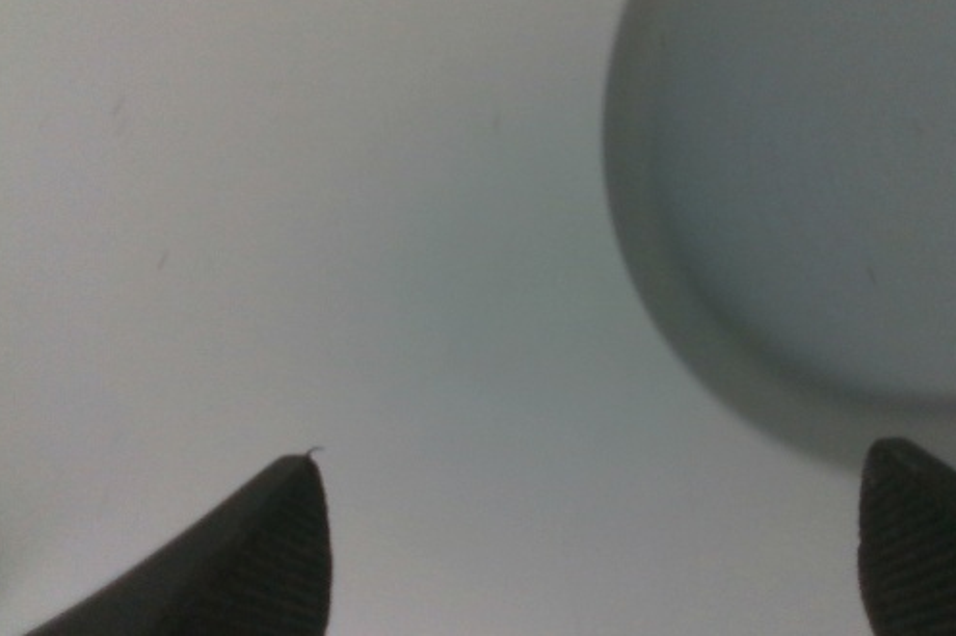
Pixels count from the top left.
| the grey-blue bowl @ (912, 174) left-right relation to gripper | Right |
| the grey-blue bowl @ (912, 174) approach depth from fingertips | 139 millimeters |
